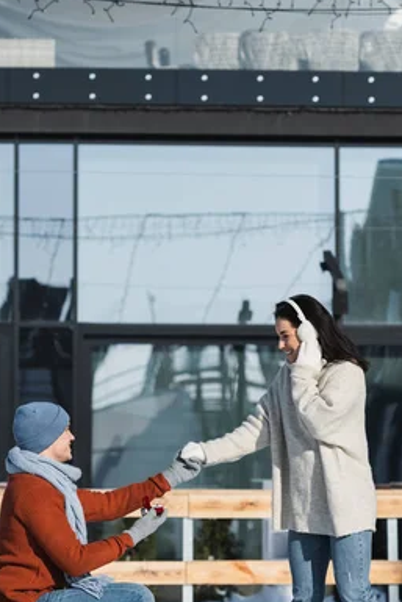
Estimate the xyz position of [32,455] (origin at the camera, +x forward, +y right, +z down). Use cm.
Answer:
(661, -61, 56)

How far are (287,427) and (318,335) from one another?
381mm

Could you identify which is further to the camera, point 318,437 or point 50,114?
point 50,114

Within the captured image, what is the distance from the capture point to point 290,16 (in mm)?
14738

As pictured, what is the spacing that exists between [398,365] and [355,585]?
776 cm

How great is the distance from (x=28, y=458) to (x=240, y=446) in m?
0.98

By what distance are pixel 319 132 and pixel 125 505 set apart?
27.6ft

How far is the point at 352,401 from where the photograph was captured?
23.0 ft

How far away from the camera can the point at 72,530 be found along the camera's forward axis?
6491 mm

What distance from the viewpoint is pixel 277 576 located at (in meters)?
11.2

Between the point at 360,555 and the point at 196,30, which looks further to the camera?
the point at 196,30

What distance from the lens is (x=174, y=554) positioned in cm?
1400

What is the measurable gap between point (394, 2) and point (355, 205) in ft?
5.48

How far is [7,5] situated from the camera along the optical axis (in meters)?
14.7

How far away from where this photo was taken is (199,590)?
12.8 metres

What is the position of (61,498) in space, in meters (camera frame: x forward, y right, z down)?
(6.57, -0.50, 0.71)

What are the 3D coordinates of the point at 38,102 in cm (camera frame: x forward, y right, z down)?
(1438, -127, -156)

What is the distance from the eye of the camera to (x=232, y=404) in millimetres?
14496

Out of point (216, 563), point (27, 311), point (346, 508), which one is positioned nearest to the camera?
point (346, 508)

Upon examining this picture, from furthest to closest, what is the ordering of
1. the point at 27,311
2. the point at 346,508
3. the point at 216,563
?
the point at 27,311 > the point at 216,563 > the point at 346,508

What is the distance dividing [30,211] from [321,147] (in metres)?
2.42

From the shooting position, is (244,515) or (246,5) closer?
(244,515)

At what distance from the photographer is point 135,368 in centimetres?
1448
